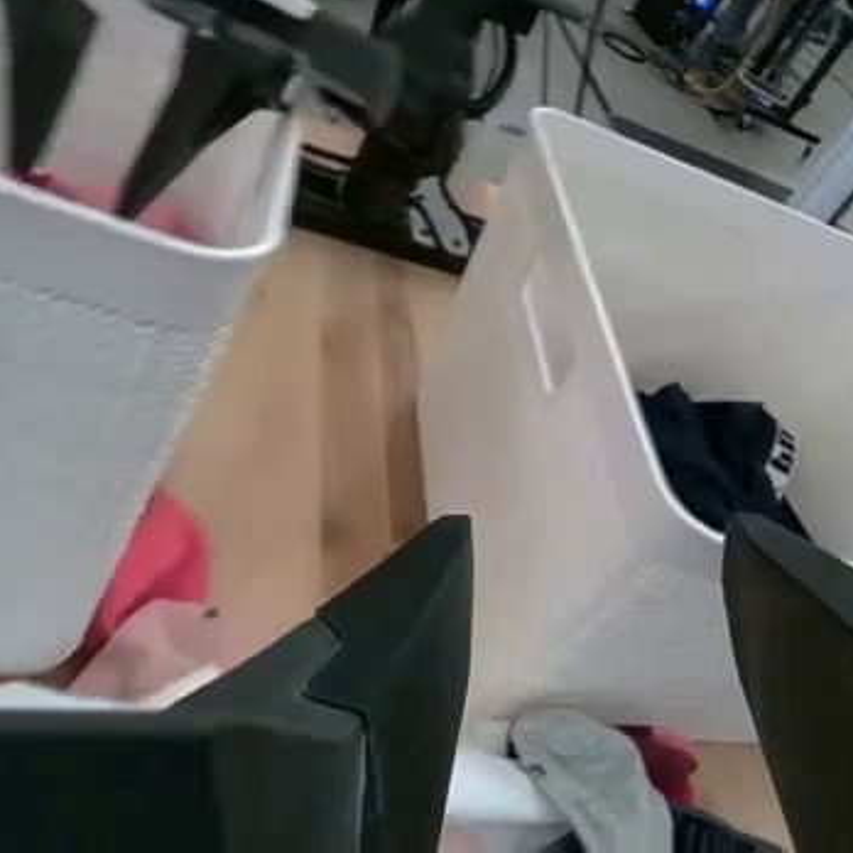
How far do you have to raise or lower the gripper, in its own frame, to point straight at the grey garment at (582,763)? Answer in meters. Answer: 0.202 down
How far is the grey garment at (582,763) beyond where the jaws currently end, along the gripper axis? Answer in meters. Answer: 0.168
